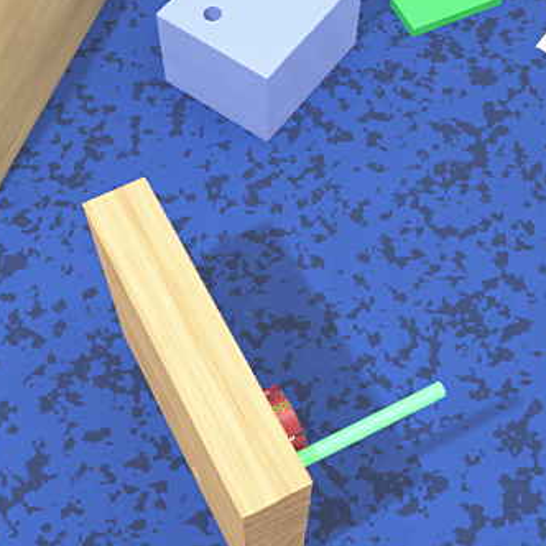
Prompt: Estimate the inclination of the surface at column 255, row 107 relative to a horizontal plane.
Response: 90 degrees

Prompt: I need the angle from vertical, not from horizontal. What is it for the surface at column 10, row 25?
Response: 0 degrees

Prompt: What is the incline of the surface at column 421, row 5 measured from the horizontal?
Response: 0 degrees

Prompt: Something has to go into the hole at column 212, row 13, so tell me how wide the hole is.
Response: 11 millimeters

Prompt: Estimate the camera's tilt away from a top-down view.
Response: 28 degrees

